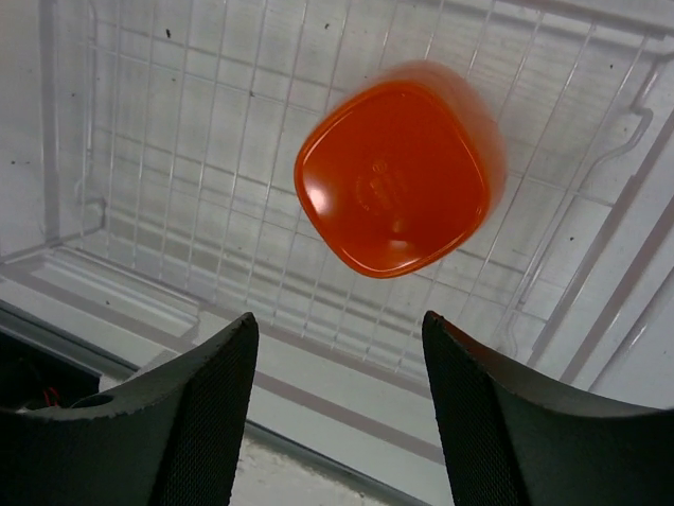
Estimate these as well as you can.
1. Quick sanity check: point (x=172, y=62) more than 20 centimetres out from the camera?
Yes.
2. Along the viewing direction, how far away is point (x=194, y=453) (centimeters)? Digits only.
8.2
3. Do you see an orange-red bowl anywhere?
Yes.
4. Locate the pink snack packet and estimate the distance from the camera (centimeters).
No pink snack packet in this image.
